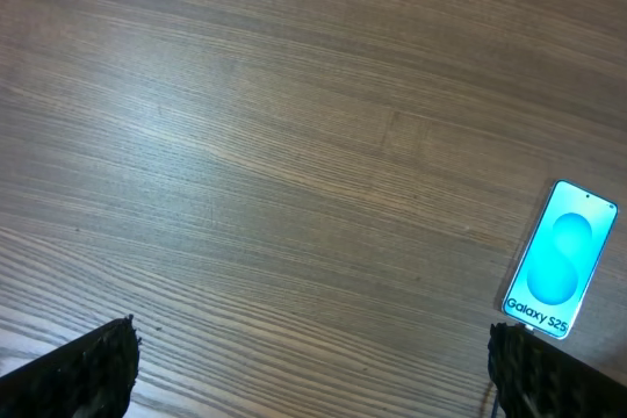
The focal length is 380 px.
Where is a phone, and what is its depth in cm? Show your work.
Location: (543, 300)
Edges: (528, 245), (592, 272)
Apparent size = sqrt((592 - 528)^2 + (272 - 245)^2) = 69 px
True size ≈ 6.9 cm
Distance = focal length * true size / apparent size = 380 * 6.9 / 69 = 38.0 cm
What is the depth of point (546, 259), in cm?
37.2
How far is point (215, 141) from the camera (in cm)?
37.1
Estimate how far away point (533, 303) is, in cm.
37.0
